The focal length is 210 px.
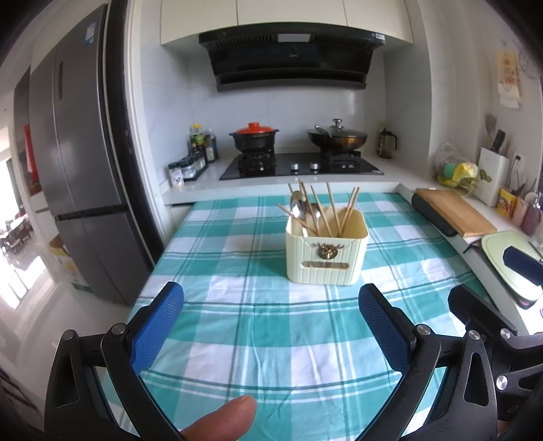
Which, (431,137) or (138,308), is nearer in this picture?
(138,308)

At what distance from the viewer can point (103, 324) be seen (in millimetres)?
1049

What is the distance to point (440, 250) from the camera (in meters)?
0.466

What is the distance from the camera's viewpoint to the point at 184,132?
1.049 metres

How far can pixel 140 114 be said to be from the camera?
60.3 cm

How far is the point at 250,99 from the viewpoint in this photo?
1122 mm

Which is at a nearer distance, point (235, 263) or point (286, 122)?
point (235, 263)

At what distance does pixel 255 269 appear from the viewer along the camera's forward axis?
1.607ft

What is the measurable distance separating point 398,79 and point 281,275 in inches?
50.14

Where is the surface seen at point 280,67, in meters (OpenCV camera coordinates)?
(0.060, -0.849, 0.899)

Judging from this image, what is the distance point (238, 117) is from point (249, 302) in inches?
44.95

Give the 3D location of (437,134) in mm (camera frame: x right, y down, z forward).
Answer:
(820, -443, 708)

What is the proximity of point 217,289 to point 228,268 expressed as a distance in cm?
7.0

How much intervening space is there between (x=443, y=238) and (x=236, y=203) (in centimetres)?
76.2

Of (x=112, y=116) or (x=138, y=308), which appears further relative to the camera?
(x=112, y=116)

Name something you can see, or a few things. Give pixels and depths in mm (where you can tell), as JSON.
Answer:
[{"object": "wok", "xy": [337, 137], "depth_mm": 858}, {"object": "red-lidded pot", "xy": [254, 137], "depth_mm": 927}, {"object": "teal checked tablecloth", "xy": [272, 325], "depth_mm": 356}, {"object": "fridge", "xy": [78, 176]}, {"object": "cream ribbed utensil holder", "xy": [326, 256], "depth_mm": 385}, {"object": "wooden cutting board", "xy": [455, 212]}]

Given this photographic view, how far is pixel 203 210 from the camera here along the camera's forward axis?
2.547ft

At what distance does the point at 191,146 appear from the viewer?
1106 mm
